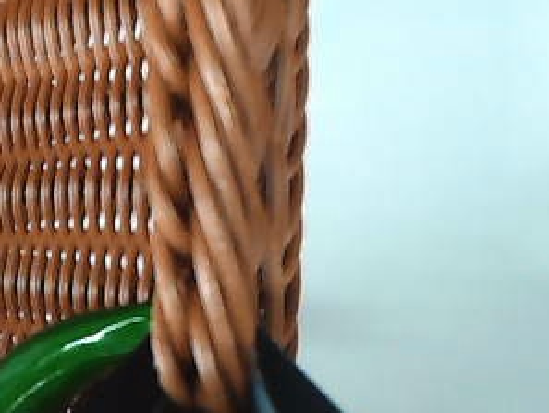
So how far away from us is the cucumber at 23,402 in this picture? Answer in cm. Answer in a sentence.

In camera coordinates, the cucumber at 23,402 has a depth of 16.5 cm.

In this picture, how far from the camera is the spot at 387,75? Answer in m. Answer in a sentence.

From where the picture was taken, the spot at 387,75 is about 0.366 m away.

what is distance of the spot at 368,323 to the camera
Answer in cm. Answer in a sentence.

The distance from the camera to the spot at 368,323 is 32.9 cm.

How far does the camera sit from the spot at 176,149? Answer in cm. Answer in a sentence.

The spot at 176,149 has a depth from the camera of 10.9 cm.

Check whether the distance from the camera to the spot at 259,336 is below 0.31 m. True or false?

True.

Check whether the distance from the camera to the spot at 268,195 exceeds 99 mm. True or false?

True.

